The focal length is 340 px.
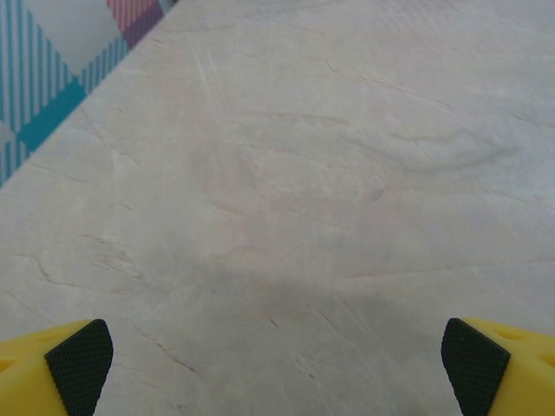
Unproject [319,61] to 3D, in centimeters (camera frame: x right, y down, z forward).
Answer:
(3.7, -11.8, 26.9)

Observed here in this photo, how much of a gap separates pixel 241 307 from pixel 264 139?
0.375ft

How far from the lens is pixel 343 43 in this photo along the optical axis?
27.8 centimetres

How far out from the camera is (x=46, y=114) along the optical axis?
32.3cm

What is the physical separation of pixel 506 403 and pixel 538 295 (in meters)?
0.10

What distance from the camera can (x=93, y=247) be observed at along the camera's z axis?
0.653ft

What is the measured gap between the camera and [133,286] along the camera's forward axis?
0.18 meters

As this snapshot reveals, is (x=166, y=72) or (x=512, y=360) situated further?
(x=166, y=72)

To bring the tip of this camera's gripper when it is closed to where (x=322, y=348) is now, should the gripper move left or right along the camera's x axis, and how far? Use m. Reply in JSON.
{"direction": "right", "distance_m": 0.021}

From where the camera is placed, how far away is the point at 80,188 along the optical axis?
230mm

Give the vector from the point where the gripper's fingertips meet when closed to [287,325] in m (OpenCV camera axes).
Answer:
(0.006, 0.018, 0.062)

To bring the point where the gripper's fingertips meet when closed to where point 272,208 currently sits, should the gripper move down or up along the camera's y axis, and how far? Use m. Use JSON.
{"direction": "up", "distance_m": 0.036}

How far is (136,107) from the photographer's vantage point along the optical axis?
27.5cm

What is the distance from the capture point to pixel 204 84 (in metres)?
0.28

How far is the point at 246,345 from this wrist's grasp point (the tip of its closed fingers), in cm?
6.6

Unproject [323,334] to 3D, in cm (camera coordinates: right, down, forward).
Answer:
(2.2, 5.5, 15.0)

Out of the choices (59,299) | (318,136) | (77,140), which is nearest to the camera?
(59,299)

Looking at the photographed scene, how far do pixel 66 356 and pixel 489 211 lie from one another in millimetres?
186

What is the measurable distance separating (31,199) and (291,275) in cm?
19.0

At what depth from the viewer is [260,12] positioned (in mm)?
334

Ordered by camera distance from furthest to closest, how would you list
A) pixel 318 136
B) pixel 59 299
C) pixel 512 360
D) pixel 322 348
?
pixel 318 136
pixel 59 299
pixel 322 348
pixel 512 360

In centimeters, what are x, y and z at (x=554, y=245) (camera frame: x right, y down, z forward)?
(13.0, 1.7, 15.5)

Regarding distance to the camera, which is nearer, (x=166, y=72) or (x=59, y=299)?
(x=59, y=299)

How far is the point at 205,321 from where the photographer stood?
0.16m

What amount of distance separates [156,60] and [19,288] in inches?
8.81

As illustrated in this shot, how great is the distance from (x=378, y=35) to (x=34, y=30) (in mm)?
300

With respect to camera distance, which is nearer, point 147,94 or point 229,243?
point 229,243
